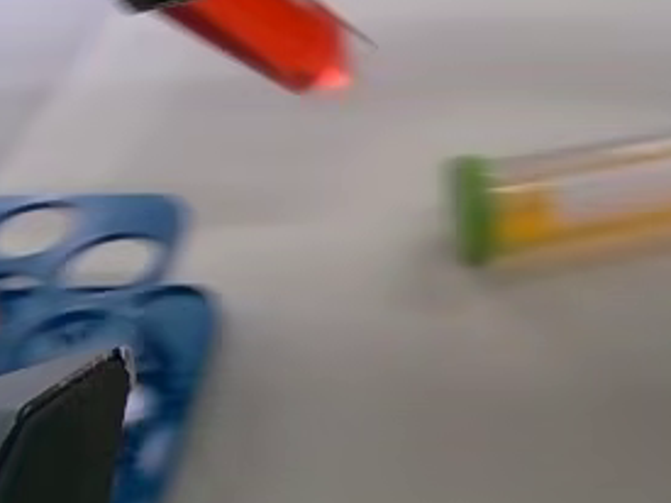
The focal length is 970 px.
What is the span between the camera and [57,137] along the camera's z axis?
45.4 centimetres

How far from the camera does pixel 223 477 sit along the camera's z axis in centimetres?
27.7

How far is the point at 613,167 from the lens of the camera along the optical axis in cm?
31.6

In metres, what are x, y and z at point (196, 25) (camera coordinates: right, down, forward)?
(-0.042, -0.068, 0.299)

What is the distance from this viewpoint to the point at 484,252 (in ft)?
1.056

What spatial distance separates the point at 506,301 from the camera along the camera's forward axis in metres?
0.314

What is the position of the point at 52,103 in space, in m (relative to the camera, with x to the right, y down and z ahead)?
(-0.137, -0.071, 0.482)

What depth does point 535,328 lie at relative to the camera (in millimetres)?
301

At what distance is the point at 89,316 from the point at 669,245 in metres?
0.189

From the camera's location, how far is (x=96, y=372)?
0.091 m

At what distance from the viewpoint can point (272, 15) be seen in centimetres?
30.4

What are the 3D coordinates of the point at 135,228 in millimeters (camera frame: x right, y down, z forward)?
(-60, -7, 297)

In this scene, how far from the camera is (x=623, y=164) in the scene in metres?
0.316
